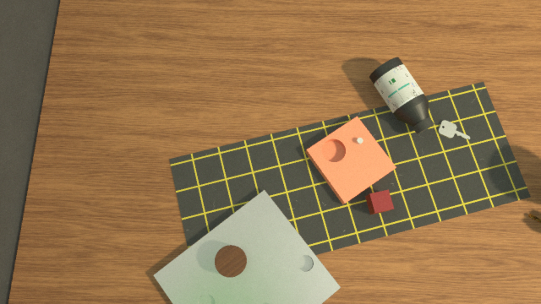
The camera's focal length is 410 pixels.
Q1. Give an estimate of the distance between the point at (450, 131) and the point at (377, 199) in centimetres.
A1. 17.7 cm

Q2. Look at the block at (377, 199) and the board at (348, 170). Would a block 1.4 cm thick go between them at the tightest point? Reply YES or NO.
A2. NO

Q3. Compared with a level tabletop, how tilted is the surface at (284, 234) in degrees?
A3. 0 degrees

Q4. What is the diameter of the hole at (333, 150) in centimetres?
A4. 3.8 cm

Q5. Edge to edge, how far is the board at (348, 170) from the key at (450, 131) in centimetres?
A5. 9.9 cm

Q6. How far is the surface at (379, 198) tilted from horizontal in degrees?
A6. 0 degrees

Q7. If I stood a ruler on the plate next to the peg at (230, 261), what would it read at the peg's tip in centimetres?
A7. 2.7 cm

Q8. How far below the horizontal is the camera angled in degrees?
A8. 76 degrees

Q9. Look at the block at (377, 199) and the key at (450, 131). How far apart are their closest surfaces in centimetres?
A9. 13.7 cm

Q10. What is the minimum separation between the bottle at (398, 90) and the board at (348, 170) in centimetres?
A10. 4.8 cm

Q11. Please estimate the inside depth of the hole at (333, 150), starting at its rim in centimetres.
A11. 1.4 cm

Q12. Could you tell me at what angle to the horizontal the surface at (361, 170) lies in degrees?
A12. 0 degrees

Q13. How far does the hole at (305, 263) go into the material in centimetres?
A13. 1.1 cm

